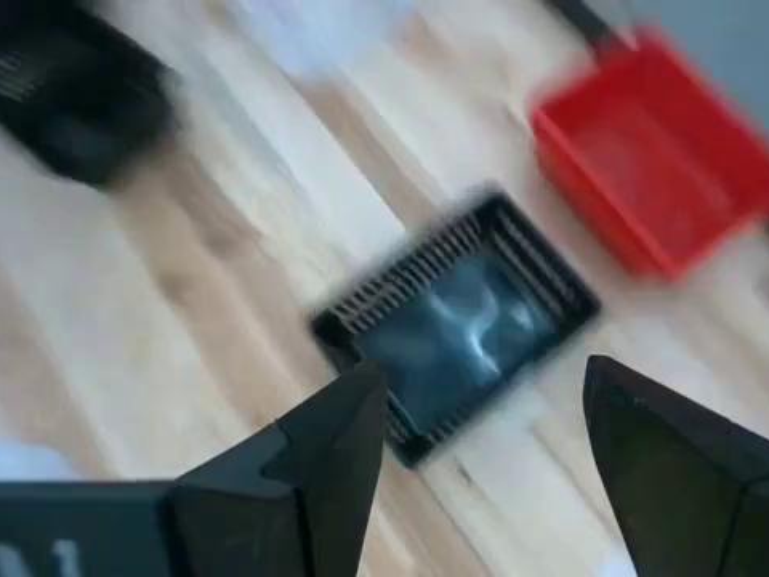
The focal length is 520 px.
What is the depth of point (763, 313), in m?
0.384
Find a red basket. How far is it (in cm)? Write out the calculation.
Position in the image: (667, 173)
Opposite edges: (585, 74), (725, 237)
Apparent size = sqrt((725 - 585)**2 + (237 - 74)**2) = 215 px
Real size ~ 16.1 cm
Distance from the camera = focal length * real size / apparent size = 520 * 16.1 / 215 = 38.9 cm
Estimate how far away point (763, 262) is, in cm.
39.6
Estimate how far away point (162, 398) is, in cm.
36.4
